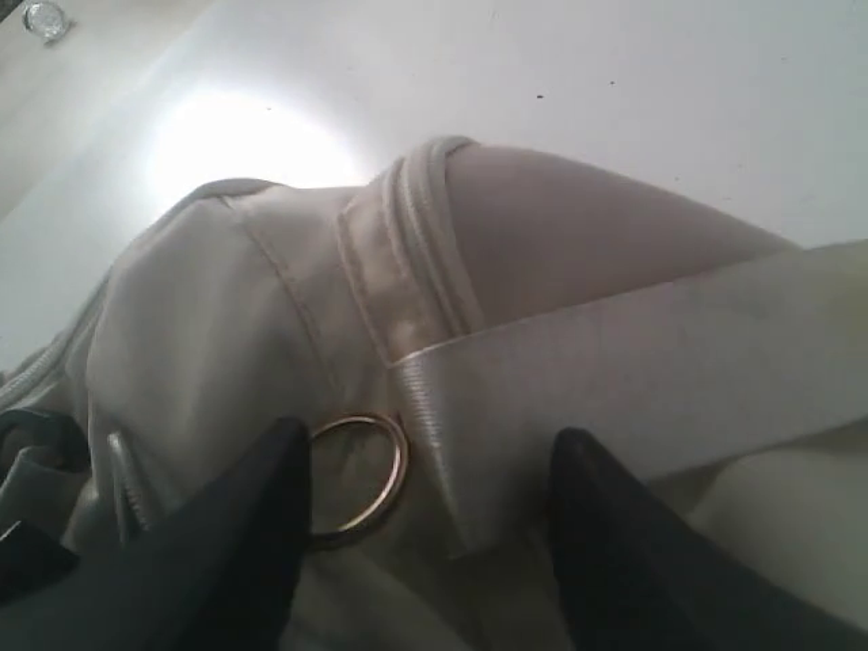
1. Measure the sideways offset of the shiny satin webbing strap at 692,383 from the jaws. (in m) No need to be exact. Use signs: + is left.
-0.05
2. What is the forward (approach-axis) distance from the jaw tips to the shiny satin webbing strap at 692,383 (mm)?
18
